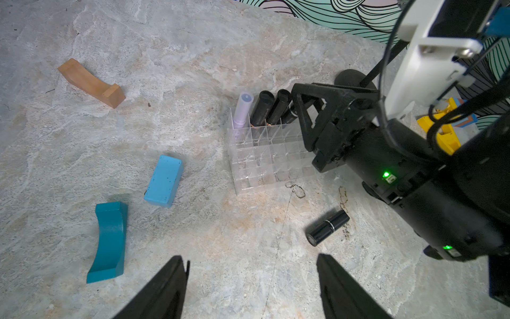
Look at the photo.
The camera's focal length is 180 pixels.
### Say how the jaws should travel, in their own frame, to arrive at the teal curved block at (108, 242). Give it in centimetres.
The fingertips will meet the teal curved block at (108, 242) after a gripper-frame move of 16.2 centimetres left, 8.0 centimetres down and 8.0 centimetres forward.

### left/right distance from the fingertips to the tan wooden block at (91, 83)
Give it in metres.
0.233 metres left, more or less.

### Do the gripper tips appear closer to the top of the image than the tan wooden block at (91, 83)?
No.

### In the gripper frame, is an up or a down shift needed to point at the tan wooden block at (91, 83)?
In gripper coordinates, pointing straight at the tan wooden block at (91, 83) requires the gripper to move up.

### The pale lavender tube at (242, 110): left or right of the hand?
Left, judging by the image.

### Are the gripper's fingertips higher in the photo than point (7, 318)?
Yes.

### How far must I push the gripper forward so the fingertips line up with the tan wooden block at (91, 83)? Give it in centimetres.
Around 21.8 centimetres to go.

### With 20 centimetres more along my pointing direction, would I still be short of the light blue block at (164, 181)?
no

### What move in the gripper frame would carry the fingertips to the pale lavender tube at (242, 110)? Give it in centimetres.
Move the gripper 1.3 centimetres left, 3.6 centimetres up and 19.1 centimetres forward.

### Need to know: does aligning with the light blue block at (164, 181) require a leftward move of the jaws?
yes

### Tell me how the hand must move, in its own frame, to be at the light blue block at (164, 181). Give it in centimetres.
The TCP reaches the light blue block at (164, 181) after a tool-frame translation of 11.0 centimetres left, 3.3 centimetres down and 12.8 centimetres forward.

